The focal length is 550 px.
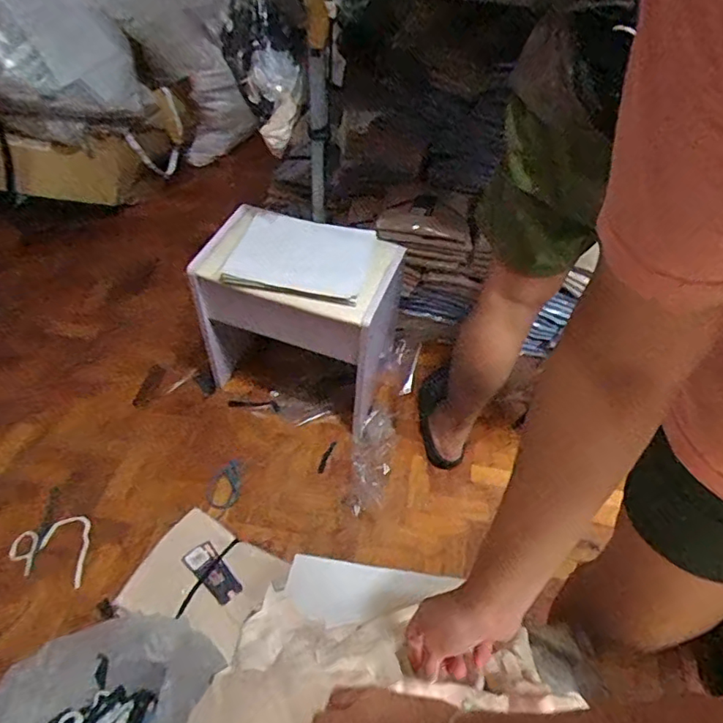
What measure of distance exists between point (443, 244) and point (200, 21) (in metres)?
0.876

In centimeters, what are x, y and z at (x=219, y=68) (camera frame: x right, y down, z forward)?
(-44.6, -91.9, 171.5)

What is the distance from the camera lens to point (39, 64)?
133.5 centimetres

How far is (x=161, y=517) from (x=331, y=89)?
92.2 cm

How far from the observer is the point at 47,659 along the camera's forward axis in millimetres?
841

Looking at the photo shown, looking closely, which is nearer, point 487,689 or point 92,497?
point 487,689

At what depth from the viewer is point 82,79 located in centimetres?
142.4

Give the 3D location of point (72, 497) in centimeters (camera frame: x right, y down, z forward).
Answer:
(-60.2, 28.4, 113.9)

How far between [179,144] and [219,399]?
98.5 centimetres

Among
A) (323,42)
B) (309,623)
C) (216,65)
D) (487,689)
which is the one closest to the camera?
(487,689)

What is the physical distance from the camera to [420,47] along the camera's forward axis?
1.115 metres

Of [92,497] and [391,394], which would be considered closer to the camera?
[92,497]

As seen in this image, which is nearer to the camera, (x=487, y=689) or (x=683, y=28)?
(x=683, y=28)

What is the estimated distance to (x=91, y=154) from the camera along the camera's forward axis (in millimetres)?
1597

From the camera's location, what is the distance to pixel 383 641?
55.6cm

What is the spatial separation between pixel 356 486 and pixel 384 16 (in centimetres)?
90.6

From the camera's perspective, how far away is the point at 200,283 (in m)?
1.054

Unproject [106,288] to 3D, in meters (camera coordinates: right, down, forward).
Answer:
(-0.713, -0.204, 1.530)

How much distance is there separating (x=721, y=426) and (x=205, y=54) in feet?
5.473

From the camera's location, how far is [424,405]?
1357mm

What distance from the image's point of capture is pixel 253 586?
97.3 centimetres

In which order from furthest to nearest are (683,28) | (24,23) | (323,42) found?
(24,23) → (323,42) → (683,28)

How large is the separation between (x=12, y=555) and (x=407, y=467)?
2.657 ft
